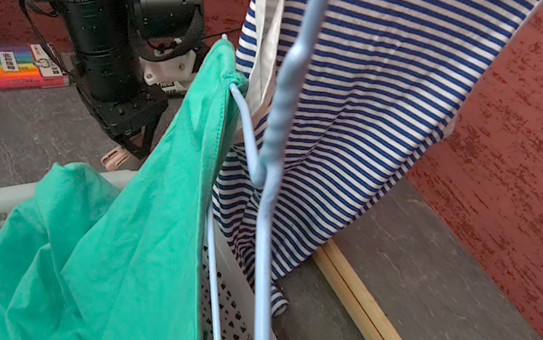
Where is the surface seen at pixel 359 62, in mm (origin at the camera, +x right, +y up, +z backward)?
(81, 93, -382)

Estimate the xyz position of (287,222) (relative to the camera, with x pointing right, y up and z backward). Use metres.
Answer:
(0.017, -0.057, -0.484)

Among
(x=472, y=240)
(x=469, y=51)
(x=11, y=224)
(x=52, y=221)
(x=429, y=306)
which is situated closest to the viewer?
(x=52, y=221)

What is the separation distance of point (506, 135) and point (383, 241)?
237 millimetres

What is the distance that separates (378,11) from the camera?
1.148 feet

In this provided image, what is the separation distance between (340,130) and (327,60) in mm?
99

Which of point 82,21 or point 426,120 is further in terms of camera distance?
point 426,120

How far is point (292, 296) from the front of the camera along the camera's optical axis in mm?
516

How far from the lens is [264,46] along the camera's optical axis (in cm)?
31.5

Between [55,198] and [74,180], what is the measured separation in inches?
0.72

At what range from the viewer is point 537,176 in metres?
0.601

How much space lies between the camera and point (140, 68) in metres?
0.414

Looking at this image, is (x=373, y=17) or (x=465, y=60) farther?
(x=465, y=60)

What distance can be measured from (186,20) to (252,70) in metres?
0.087

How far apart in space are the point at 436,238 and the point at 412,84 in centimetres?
34.0

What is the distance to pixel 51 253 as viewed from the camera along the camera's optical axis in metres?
0.314

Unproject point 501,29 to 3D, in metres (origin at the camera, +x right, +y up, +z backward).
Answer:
(0.222, 0.127, -0.404)

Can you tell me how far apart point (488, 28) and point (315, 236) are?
266 millimetres

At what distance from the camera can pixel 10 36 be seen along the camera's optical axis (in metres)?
0.697

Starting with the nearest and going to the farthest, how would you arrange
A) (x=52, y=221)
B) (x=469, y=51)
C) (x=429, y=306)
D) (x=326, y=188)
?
(x=52, y=221) < (x=469, y=51) < (x=326, y=188) < (x=429, y=306)

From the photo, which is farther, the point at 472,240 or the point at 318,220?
the point at 472,240

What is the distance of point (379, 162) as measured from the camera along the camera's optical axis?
1.496ft

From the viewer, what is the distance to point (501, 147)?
0.641 m
